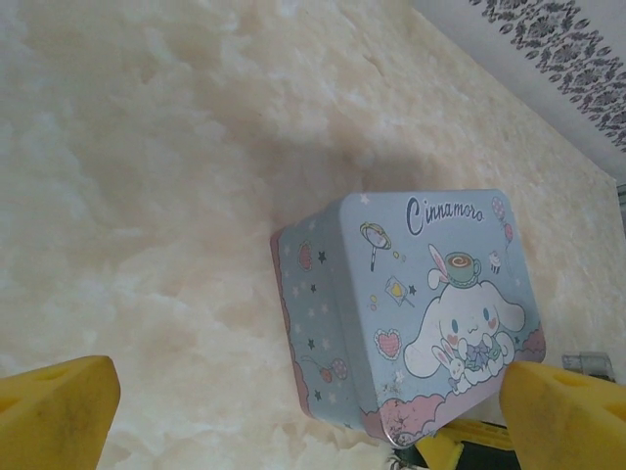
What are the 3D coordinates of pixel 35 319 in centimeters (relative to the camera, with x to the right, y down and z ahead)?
(-12.4, 3.7, 17.4)

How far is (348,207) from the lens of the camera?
0.650ft

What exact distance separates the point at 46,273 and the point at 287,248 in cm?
12.6

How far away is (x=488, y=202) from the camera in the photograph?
276 millimetres

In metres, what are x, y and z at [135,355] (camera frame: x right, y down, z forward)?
(-0.087, 0.060, 0.194)

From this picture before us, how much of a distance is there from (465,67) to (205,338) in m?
0.44

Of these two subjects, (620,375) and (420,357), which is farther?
(620,375)

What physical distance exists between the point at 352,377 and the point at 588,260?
1.708ft

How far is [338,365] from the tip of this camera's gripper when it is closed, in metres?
0.12

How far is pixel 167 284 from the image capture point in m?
0.21

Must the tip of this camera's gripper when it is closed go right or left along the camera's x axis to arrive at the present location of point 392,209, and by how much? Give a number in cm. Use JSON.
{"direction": "right", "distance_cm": 4.7}

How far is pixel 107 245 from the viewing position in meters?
0.20

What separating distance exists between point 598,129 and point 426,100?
38.7 centimetres

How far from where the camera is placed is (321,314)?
214mm

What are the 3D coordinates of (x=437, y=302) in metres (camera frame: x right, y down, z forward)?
(0.075, 0.037, 0.221)

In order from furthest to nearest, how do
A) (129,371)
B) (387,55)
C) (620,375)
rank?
(620,375) > (387,55) > (129,371)

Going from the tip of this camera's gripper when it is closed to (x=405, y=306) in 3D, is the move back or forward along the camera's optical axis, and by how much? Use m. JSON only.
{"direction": "forward", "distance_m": 0.111}

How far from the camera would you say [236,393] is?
0.719ft

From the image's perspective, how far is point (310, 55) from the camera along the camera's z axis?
315mm

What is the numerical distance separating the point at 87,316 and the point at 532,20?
53.7 cm

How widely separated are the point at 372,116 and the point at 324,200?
0.11 metres

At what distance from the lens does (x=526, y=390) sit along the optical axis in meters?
0.08

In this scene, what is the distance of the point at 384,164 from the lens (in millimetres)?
337

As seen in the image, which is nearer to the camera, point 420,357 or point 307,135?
point 420,357

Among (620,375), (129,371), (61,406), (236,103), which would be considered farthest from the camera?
(620,375)

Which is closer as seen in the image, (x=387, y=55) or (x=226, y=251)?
(x=226, y=251)

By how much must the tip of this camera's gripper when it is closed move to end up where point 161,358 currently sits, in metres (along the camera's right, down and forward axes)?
(-0.077, 0.029, 0.107)
